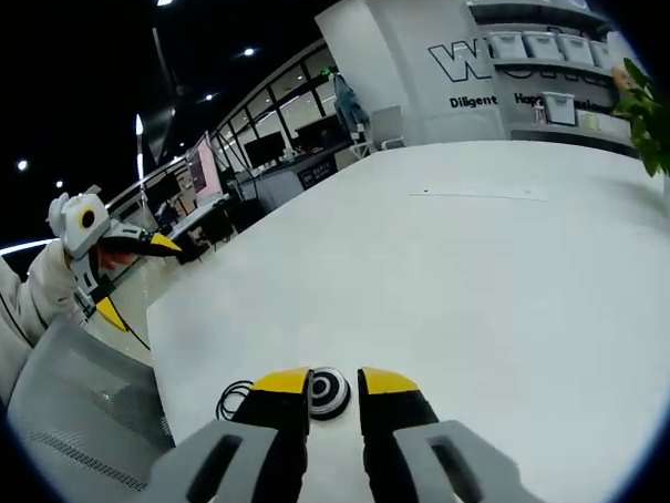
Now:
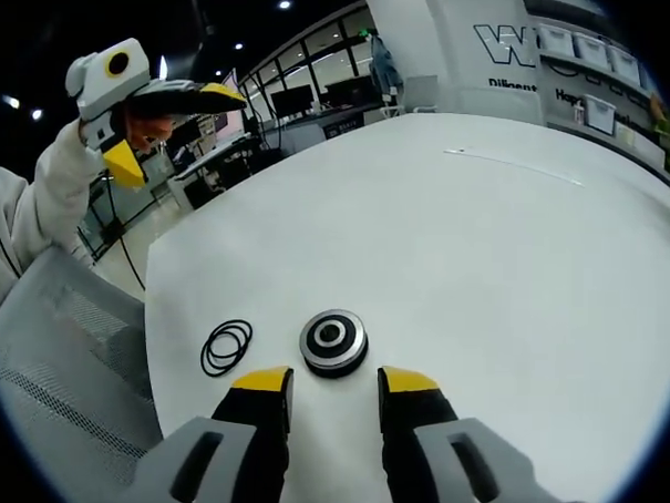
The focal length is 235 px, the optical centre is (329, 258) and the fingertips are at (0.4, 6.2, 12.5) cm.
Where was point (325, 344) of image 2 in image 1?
[315, 395]
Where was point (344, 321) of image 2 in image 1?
[330, 377]
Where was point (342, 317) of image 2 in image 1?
[328, 373]
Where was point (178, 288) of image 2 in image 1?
[183, 350]
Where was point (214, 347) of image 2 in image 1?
[226, 404]
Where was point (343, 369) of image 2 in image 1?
[332, 413]
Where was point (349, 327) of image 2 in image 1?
[333, 381]
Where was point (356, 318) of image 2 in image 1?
[338, 373]
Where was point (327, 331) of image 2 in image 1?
[316, 386]
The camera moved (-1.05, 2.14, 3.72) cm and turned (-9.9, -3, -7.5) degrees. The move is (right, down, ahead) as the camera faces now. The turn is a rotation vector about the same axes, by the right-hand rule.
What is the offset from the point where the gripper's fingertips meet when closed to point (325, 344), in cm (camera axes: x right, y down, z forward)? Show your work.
Match in image 1: (315, 395)
Lens distortion: too large to triangulate
Depth by eye ≈ 13.0 cm
Right of the camera ≈ -0.2 cm
Down from the camera ≈ 5.0 cm
From the fingertips = (right, down, depth) - fingertips = (-0.2, 5.0, 13.0) - (0.4, 6.2, 12.5) = (-0.6, -1.2, 0.5) cm
Would closing now pinch that exact spot? maybe
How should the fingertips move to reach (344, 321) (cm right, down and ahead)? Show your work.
Match in image 1: (330, 377)
Lens distortion: too large to triangulate
Depth by eye ≈ 14.0 cm
Right of the camera ≈ 1.0 cm
Down from the camera ≈ 3.9 cm
From the fingertips = (right, down, depth) - fingertips = (1.0, 3.9, 14.0) - (0.4, 6.2, 12.5) = (0.6, -2.3, 1.5) cm
Would closing now pinch that exact spot? no
